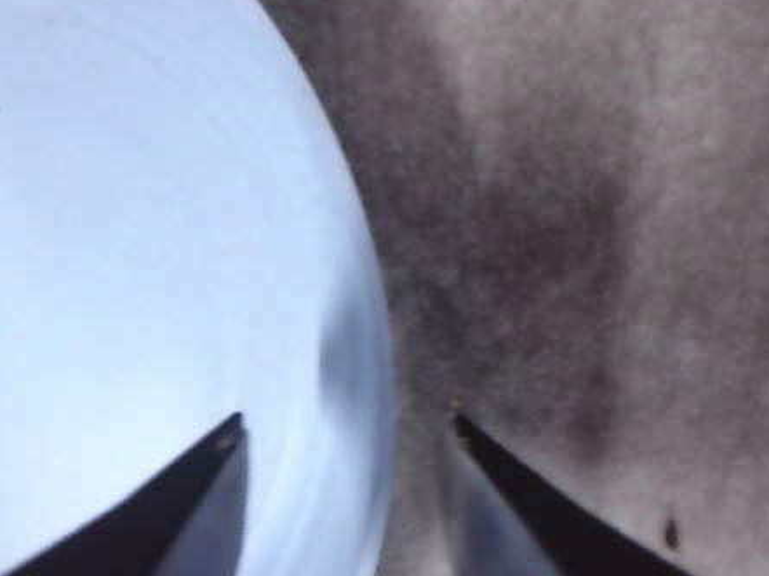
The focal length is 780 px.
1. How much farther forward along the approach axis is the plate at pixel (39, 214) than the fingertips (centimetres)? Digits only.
5.5
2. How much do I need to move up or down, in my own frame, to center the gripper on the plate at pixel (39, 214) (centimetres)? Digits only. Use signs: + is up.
2.6
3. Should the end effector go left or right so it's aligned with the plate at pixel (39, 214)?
left
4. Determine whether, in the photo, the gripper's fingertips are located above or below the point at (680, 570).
above
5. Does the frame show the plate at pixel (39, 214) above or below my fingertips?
above
